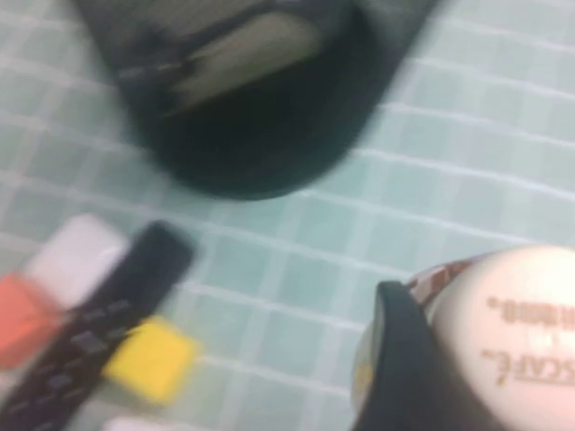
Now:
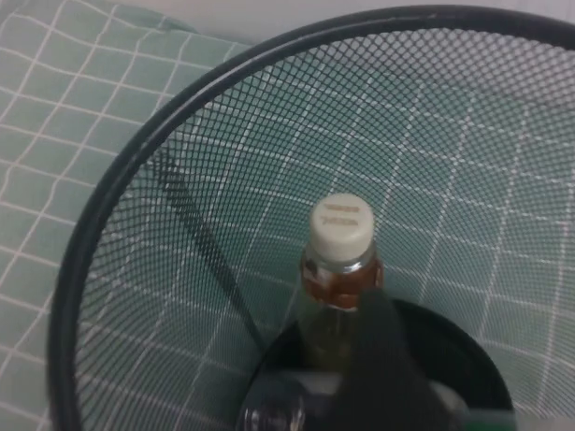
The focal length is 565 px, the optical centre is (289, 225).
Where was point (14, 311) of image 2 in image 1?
out of view
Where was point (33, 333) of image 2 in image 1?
out of view
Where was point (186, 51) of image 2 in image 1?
out of view
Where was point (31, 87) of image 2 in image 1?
out of view
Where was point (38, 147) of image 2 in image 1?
out of view
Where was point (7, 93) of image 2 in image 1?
out of view
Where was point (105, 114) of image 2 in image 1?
out of view
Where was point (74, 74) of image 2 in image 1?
out of view
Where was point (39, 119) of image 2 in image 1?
out of view
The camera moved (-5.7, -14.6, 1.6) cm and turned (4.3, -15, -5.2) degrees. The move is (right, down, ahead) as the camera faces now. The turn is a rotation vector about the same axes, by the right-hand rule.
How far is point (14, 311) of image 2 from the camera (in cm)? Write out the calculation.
In image 1: out of view, so can't triangulate
Depth ≈ 59.8 cm
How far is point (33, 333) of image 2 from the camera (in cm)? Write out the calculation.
In image 1: out of view, so can't triangulate
Depth ≈ 58.2 cm
